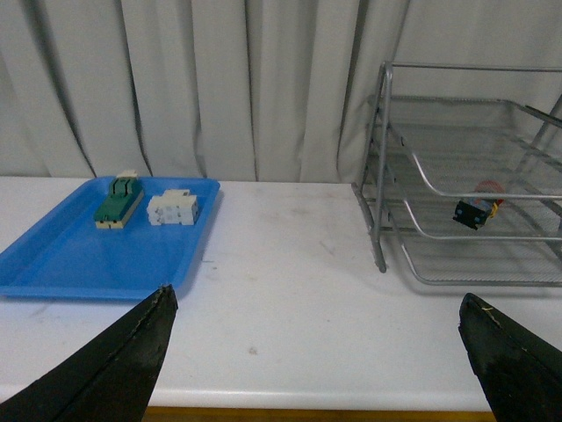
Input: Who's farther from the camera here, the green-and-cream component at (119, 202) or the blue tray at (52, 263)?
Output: green-and-cream component
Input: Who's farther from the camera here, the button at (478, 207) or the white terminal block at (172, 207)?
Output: white terminal block
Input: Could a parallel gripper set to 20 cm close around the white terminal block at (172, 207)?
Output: yes
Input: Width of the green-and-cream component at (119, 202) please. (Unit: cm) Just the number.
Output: 5.4
